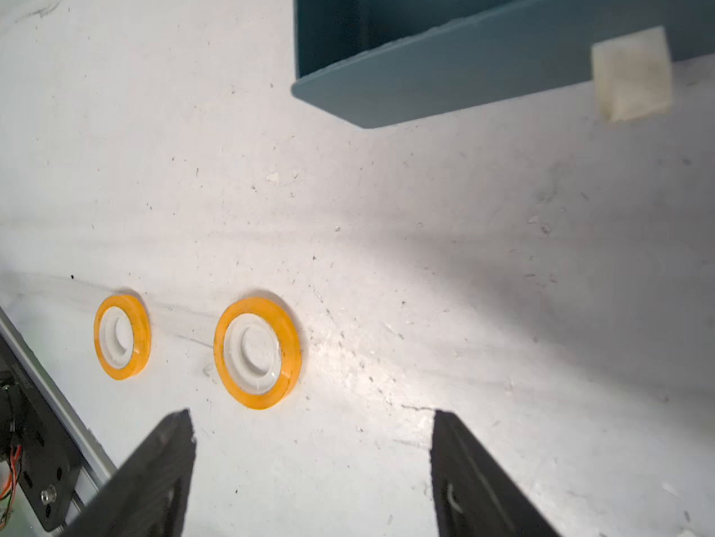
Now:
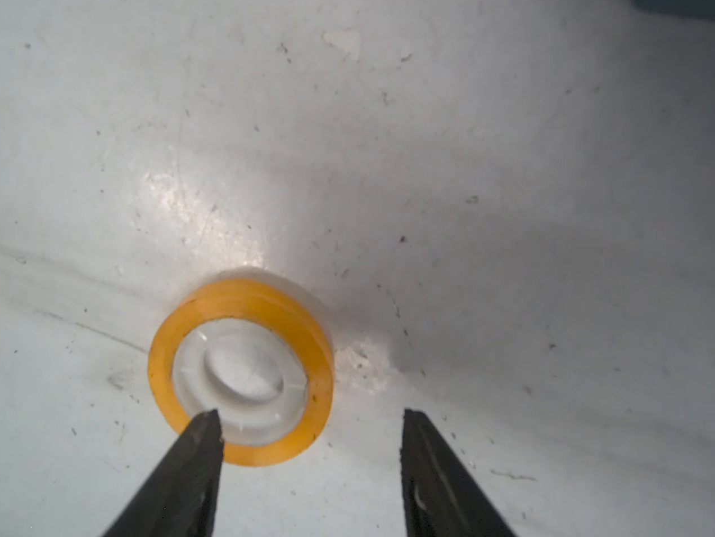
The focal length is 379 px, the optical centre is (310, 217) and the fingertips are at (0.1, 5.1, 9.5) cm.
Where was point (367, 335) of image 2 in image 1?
[311, 317]
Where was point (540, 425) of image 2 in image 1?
[418, 362]
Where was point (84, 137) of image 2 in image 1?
[191, 244]
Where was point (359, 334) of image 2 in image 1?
[307, 317]
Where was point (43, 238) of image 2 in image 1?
[177, 296]
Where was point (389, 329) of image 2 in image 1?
[319, 310]
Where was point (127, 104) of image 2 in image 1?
[204, 226]
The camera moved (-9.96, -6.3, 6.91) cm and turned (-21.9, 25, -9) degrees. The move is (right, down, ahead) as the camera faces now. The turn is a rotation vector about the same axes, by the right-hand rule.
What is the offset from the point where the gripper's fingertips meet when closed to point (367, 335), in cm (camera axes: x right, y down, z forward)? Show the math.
In image 1: (311, 317)
Lens distortion: small
Corrected for the turn = (311, 317) rotated by (21.9, -25, 9) degrees = (130, 155)
Disparity in x = 130 - 367 = -237 px
Pixels from centre = 130 - 310 = -180 px
Depth = (focal length * move right - pixels from centre * move ahead) / disparity = (379 * (-9.96) - (-180) * 6.91) / (-237) = (-3774.84 - (-1243.8)) / (-237) = -2531.04 / (-237) = 10.7 cm
Right of the camera ≈ 1.6 cm
Down from the camera ≈ 3.1 cm
Offset = (right, down, depth) - fingertips = (1.6, 3.1, 10.7) - (0.1, 5.1, 9.5) = (1.5, -2.0, 1.2) cm
Between the fingers? no
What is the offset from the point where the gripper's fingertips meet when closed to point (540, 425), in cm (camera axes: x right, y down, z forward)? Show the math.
In image 1: (418, 362)
Lens distortion: small
Corrected for the turn = (418, 362) rotated by (21.9, -25, 9) degrees = (235, 209)
Disparity in x = 235 - 540 = -305 px
Pixels from centre = 235 - 310 = -75 px
Depth = (focal length * move right - pixels from centre * move ahead) / disparity = (379 * (-9.96) - (-75) * 6.91) / (-305) = (-3774.84 - (-518.25)) / (-305) = -3256.59 / (-305) = 10.7 cm
Right of the camera ≈ 6.5 cm
Down from the camera ≈ 5.5 cm
Offset = (right, down, depth) - fingertips = (6.5, 5.5, 10.7) - (0.1, 5.1, 9.5) = (6.4, 0.4, 1.2) cm
Between the fingers? no
